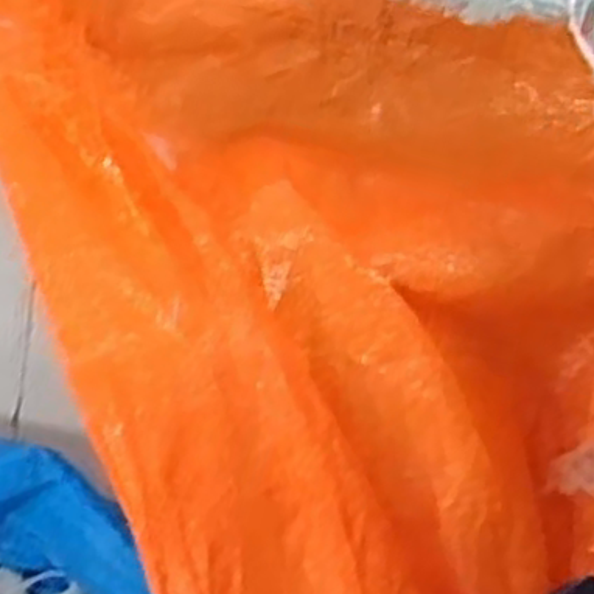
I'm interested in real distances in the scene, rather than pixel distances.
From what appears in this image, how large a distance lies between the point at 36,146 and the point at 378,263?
137 mm

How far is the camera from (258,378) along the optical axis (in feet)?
1.216

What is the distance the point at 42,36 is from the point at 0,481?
525 mm

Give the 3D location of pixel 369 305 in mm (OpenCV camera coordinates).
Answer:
(29, 3, 403)

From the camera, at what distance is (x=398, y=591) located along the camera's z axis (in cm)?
38.1

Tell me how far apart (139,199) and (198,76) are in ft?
0.362

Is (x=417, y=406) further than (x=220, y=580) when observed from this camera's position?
Yes

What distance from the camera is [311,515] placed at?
14.72 inches

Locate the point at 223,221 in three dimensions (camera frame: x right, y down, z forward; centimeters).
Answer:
(-2.8, -3.0, 40.0)

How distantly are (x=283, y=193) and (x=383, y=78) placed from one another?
10.1 centimetres

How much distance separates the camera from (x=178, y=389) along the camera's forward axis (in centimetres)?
35.8

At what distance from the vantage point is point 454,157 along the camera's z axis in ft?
1.505

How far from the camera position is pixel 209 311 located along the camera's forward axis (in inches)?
14.68

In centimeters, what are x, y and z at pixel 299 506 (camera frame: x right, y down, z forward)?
(0.3, 7.3, 37.4)

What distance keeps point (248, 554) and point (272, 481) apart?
25 mm

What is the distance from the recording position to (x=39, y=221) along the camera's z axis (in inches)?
14.75

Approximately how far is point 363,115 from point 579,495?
20.2 cm

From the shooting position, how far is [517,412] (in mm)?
485

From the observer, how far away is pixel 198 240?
38.7 centimetres
